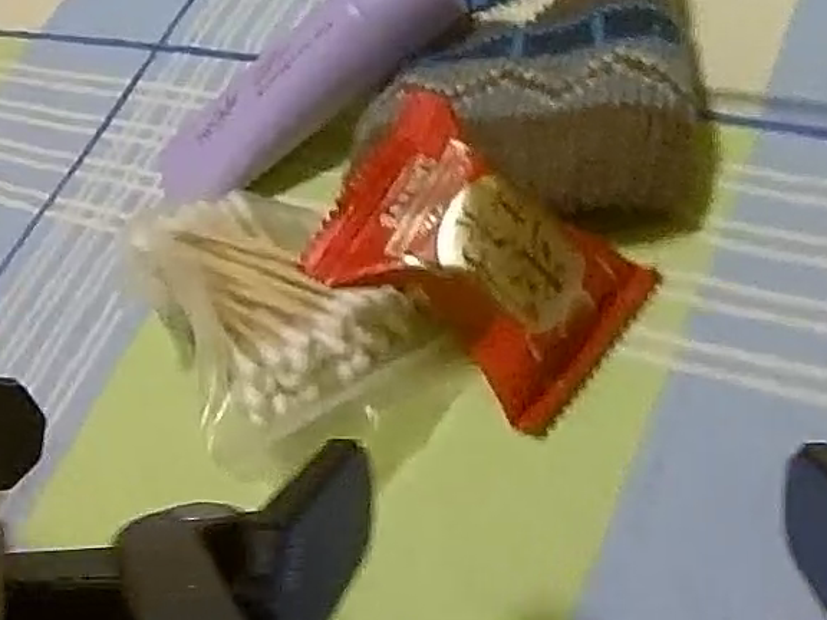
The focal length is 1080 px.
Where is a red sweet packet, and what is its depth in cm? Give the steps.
Pixel: (534, 292)
Endpoints: (355, 170), (603, 353)
Apparent size = sqrt((603 - 355)**2 + (353 - 170)**2) = 308 px
True size ~ 7.0 cm
Distance = focal length * true size / apparent size = 1080 * 7.0 / 308 = 24.5 cm
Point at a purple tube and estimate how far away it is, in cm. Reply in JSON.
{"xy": [391, 6], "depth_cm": 28.8}
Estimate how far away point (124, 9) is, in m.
0.385
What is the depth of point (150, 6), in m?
0.380
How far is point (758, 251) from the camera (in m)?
0.253
